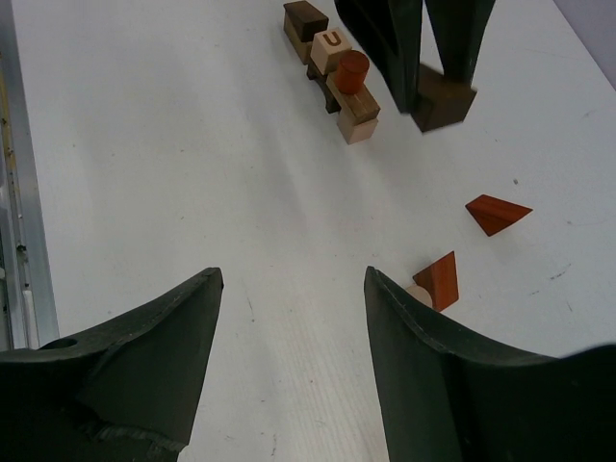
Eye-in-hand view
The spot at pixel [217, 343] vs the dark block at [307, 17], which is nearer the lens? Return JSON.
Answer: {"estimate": "spot at pixel [217, 343]"}
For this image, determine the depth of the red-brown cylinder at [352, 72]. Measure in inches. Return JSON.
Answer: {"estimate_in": 13.9}
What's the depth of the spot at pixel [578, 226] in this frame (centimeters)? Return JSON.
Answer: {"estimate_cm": 42.0}
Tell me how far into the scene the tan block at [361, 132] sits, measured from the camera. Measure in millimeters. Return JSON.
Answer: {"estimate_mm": 398}
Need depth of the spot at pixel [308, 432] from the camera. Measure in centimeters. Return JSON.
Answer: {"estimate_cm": 31.0}
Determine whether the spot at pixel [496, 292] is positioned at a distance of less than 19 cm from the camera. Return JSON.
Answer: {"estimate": false}
